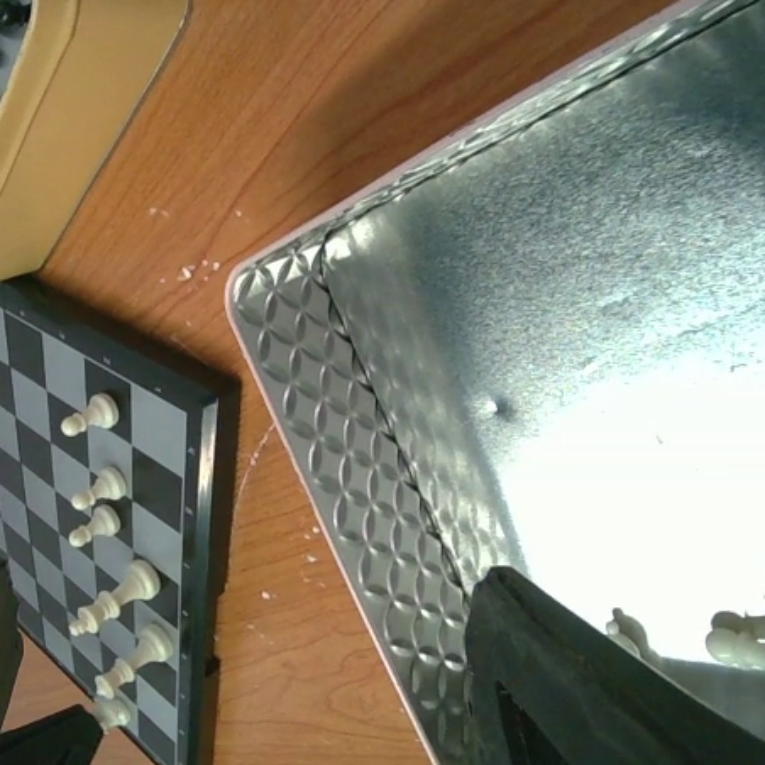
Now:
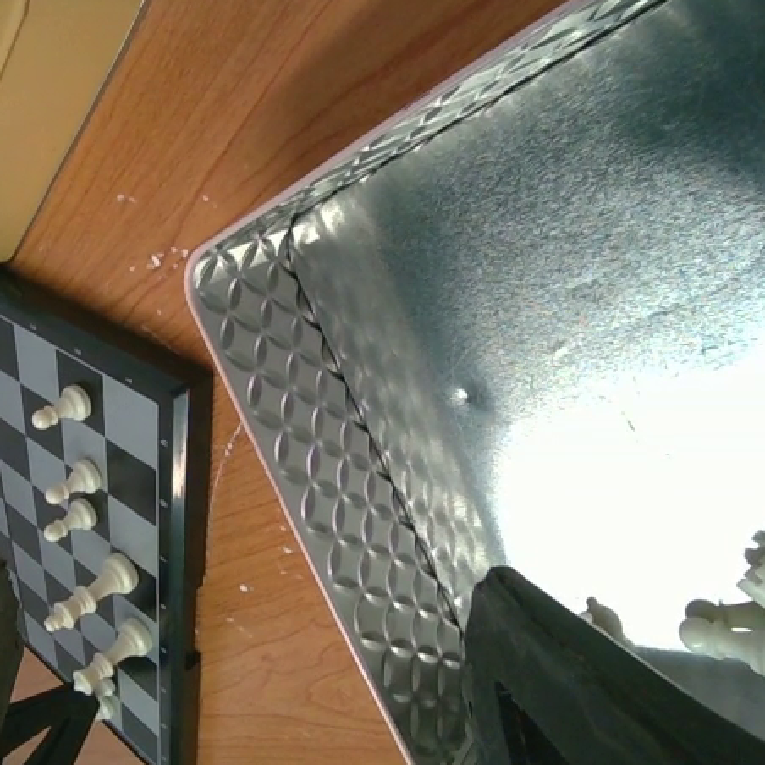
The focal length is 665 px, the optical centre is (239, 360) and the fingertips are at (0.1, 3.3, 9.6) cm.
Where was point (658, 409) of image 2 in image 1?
[686, 424]
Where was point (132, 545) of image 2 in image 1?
[155, 552]
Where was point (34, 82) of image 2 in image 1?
[76, 99]
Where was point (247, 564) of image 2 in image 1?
[270, 572]
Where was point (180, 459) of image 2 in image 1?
[207, 467]
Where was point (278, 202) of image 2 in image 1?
[319, 221]
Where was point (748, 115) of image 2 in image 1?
out of view
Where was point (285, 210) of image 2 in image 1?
[321, 228]
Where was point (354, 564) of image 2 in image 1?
[383, 572]
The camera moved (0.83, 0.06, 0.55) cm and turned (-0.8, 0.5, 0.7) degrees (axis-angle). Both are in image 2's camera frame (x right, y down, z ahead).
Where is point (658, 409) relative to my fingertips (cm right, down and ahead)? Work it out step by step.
In image 1: (686, 424)
Lens distortion: small
With the camera's turn undone = (686, 424) rotated by (0.8, -0.5, -0.7) degrees = (678, 409)
Disparity in x = 678 - 658 = 20 px
Pixels from centre = 678 - 239 = 439 px
Depth = (focal length × move right - pixels from centre × move ahead) / disparity = (665 × 0.83 - 439 × 0.55) / 20 = (551.95 - 241.45) / 20 = 310.5 / 20 = 15.5 cm
Right of the camera ≈ 9.9 cm
Down from the camera ≈ 1.2 cm
From the fingertips = (right, down, depth) - fingertips = (9.9, 1.2, 15.5) - (0.1, 3.3, 9.6) = (9.8, -2.1, 5.9) cm
Would closing now pinch that exact spot? no
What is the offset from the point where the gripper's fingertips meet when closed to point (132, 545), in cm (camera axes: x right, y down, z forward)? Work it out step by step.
In image 1: (155, 552)
Lens distortion: small
With the camera's turn undone = (155, 552) rotated by (0.8, -0.5, -0.7) degrees = (152, 543)
Disparity in x = 152 - 132 = 20 px
Pixels from centre = 152 - 239 = -87 px
Depth = (focal length × move right - pixels from centre × move ahead) / disparity = (665 × 0.83 - (-87) × 0.55) / 20 = (551.95 - (-47.85)) / 20 = 599.8 / 20 = 30.0 cm
Right of the camera = (x - centre x) × depth / focal length = (132 - 239) × 30.0 / 665 = -4.8 cm
Down from the camera = (y - centre y) × depth / focal length = (545 - 360) × 30.0 / 665 = 8.3 cm
From the fingertips = (right, down, depth) - fingertips = (-4.8, 8.3, 30.0) - (0.1, 3.3, 9.6) = (-4.9, 5.0, 20.4) cm
Would closing now pinch that exact spot? no
